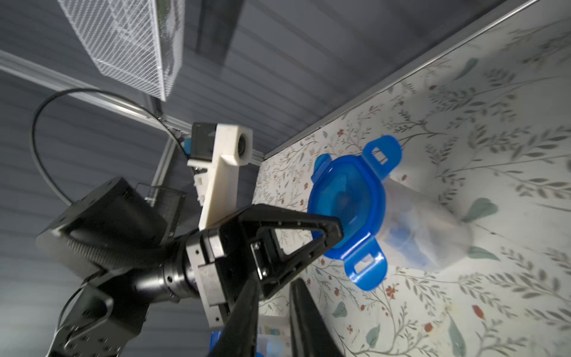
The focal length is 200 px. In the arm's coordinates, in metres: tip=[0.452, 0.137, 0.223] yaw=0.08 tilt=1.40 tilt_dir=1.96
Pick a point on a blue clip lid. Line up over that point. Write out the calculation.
Blue clip lid: at (349, 210)
Going straight down, the gripper lands at: (499, 331)
Offset right in the picture ~ -0.001 m
Offset up in the picture ~ 0.064 m
Picture right, in the arm's axes = (cos(yaw), sin(yaw)) = (cos(0.08), sin(0.08)) = (0.997, 0.080)
Picture up, in the arm's axes = (-sin(yaw), cos(yaw)) = (-0.080, 0.997)
Move = offset right * picture right + offset up * picture up = -0.001 * (0.997, 0.080) + 0.064 * (-0.080, 0.997) = (-0.006, 0.064) m
New position = tip + move = (0.452, 0.137) + (-0.006, 0.064) = (0.446, 0.201) m
Distance to move = sqrt((-0.006)**2 + 0.064**2) = 0.064 m
Lined up to begin with (within 0.02 m)? 0.064 >= 0.02, so no
